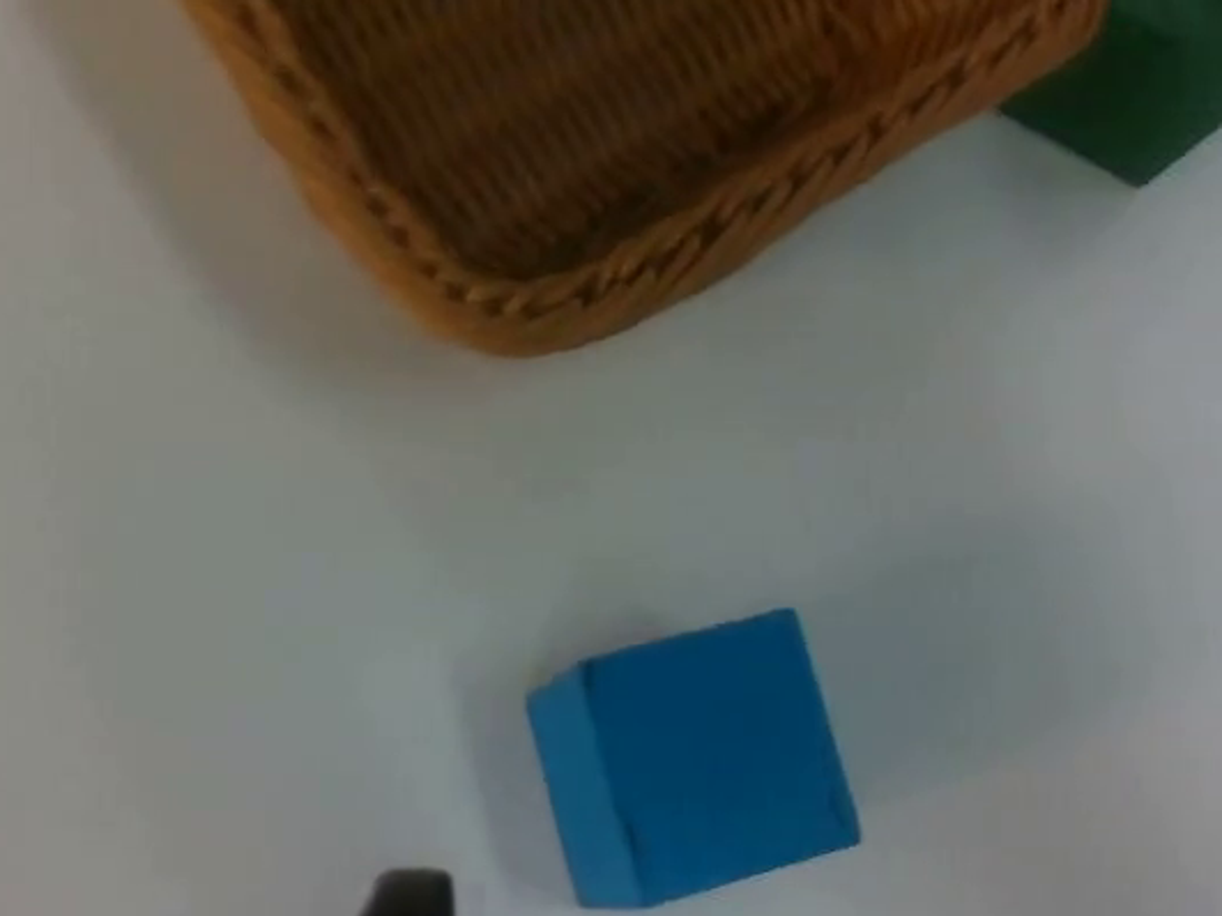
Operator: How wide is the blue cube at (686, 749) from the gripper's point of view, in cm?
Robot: about 6.3 centimetres
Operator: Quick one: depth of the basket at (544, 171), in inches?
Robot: about 13.5 inches
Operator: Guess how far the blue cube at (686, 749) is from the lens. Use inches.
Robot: about 11.1 inches
